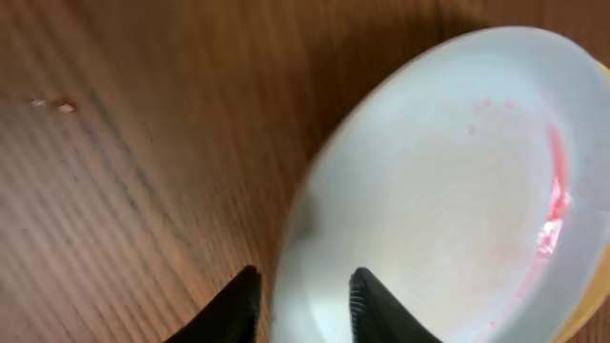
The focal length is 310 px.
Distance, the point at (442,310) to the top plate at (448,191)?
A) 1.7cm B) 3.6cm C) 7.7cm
C
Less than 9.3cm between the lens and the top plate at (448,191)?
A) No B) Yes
A
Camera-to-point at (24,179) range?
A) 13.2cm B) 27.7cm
A
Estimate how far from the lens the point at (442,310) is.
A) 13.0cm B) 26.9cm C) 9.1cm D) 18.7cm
D
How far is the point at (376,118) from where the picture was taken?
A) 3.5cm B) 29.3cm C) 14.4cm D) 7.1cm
C
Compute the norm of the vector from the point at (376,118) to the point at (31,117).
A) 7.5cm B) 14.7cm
B
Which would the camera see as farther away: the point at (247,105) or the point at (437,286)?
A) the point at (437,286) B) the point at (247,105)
A
